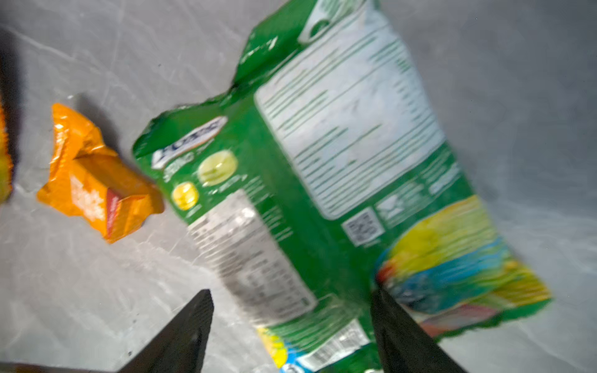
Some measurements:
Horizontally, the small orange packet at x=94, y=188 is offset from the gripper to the left.
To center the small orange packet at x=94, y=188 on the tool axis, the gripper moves 113 millimetres to the left and 32 millimetres up.
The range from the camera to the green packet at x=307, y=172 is 83 millimetres.
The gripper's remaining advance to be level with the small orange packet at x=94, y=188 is 41 millimetres.
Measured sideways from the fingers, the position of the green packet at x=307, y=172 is 6 millimetres to the right.
